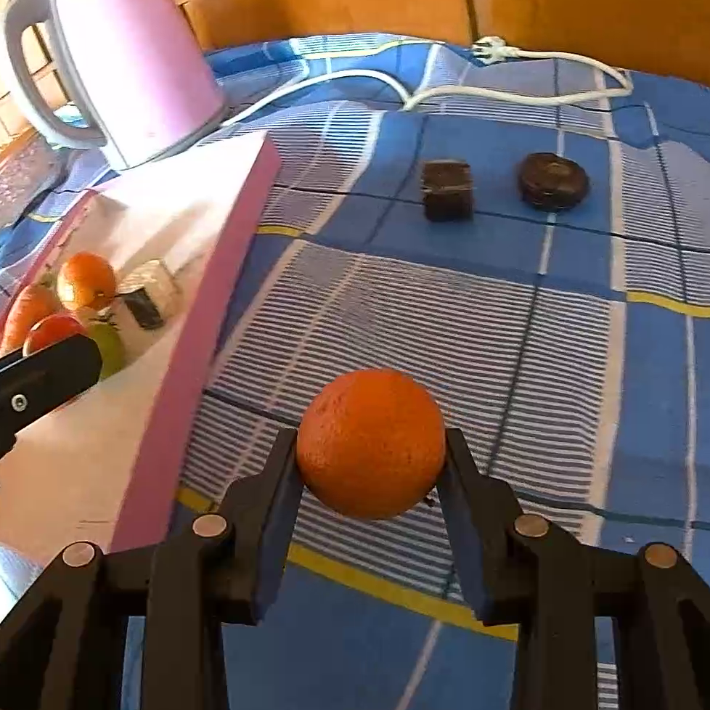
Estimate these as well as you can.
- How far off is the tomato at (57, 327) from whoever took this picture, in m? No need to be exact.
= 0.13
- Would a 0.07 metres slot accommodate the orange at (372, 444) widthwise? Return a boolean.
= True
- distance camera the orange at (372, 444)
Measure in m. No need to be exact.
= 0.09
